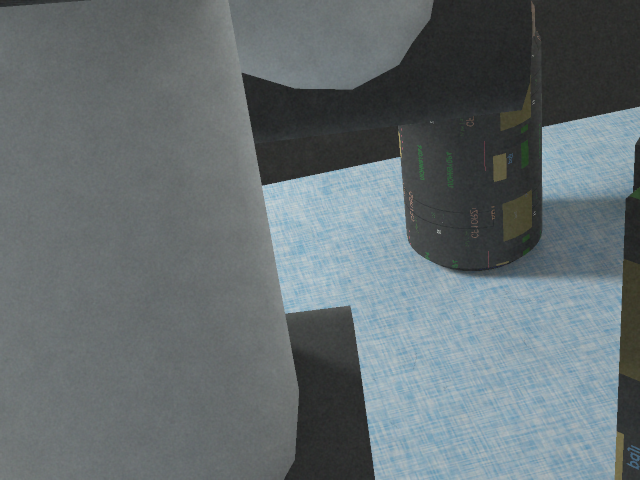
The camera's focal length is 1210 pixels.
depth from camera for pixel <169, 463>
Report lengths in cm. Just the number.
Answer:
24.2
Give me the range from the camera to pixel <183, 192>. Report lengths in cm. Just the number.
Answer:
19.5
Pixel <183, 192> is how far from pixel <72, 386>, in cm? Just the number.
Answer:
4.4
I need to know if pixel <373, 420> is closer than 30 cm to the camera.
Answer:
no
